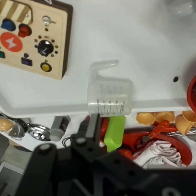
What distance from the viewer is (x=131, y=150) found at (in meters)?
0.602

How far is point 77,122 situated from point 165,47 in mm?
329

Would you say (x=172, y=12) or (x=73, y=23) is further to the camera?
(x=73, y=23)

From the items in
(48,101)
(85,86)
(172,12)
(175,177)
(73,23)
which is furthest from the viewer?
(48,101)

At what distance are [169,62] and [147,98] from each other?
0.355 feet

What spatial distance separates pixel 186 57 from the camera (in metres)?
0.364

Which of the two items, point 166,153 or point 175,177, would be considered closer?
point 175,177

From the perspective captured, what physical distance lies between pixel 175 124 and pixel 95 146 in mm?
400

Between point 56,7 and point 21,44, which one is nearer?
point 56,7

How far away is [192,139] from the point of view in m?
0.521

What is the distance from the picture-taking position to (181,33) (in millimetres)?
335

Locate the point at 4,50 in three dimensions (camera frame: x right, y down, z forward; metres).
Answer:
(-0.181, -0.093, 0.410)

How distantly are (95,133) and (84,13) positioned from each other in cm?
27.9

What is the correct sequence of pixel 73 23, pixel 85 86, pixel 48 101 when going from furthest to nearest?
pixel 48 101
pixel 85 86
pixel 73 23

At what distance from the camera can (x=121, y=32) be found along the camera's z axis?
35.7 centimetres

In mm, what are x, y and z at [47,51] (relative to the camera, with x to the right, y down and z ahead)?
(-94, -86, 383)

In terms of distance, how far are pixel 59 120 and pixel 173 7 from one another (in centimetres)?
40.2

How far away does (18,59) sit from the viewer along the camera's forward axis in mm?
421

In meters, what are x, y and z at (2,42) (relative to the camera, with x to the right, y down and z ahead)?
(-0.179, -0.106, 0.394)

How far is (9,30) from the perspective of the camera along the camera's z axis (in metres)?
0.370

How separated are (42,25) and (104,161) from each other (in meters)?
0.320

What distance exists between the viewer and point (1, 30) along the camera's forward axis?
0.378 meters

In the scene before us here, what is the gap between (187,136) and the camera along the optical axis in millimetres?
519
